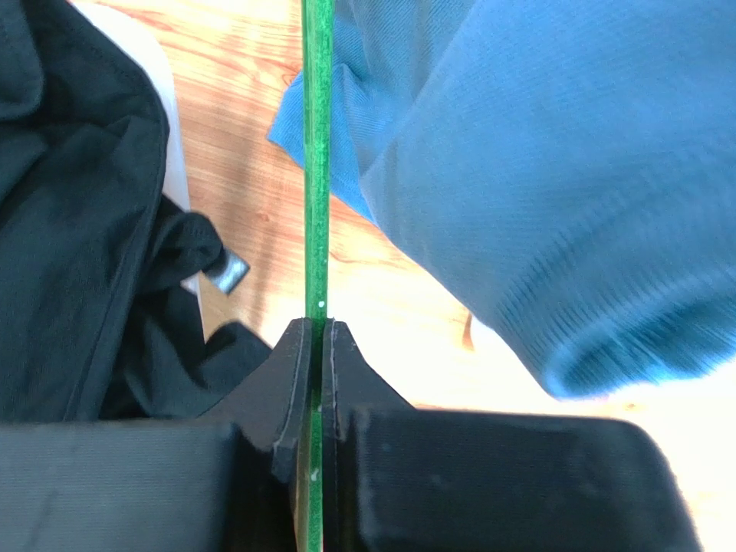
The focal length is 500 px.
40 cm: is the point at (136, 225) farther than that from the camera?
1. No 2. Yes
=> 1
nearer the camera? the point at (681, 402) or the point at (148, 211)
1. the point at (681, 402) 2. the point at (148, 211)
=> 2
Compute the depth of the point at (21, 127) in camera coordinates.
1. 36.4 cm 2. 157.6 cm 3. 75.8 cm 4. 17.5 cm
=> 4
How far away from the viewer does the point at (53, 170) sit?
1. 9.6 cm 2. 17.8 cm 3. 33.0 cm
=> 2
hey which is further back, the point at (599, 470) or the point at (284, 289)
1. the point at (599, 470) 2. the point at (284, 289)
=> 2
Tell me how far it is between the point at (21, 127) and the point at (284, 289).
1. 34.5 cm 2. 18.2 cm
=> 2
